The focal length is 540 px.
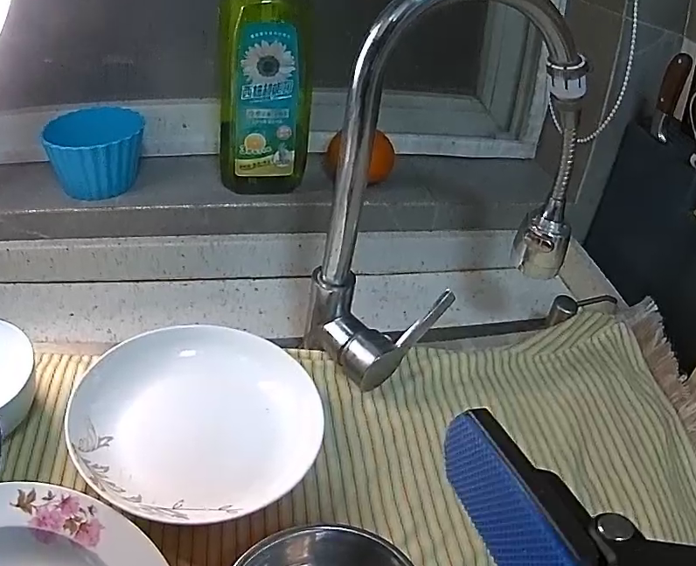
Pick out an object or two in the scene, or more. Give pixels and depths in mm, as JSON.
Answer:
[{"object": "tap", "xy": [358, 125], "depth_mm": 346}, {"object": "yellow striped cloth", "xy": [550, 394], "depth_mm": 449}, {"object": "white leaf-patterned plate", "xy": [196, 424], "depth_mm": 378}]

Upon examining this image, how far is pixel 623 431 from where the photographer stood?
41.9 cm

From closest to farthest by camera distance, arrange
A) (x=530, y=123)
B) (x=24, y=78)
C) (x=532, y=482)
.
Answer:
(x=532, y=482) → (x=24, y=78) → (x=530, y=123)

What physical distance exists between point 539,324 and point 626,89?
0.292m

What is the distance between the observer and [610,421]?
16.79 inches

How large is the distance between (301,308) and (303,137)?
0.566ft

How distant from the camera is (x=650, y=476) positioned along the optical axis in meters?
0.384

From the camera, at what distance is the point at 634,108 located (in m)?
0.567

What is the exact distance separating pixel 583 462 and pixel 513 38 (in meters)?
0.534

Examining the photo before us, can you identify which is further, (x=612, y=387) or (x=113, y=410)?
(x=612, y=387)

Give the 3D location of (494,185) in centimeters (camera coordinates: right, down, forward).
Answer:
(18.4, -11.5, 64.3)

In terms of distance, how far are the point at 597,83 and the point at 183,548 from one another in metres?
0.632

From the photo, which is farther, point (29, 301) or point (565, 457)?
point (29, 301)

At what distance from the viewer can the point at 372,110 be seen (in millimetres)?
340

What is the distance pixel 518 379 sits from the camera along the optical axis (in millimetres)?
461

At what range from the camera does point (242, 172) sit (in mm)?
526

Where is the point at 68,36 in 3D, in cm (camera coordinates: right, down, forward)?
(-29.9, -27.7, 49.5)

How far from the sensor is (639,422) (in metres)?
0.425
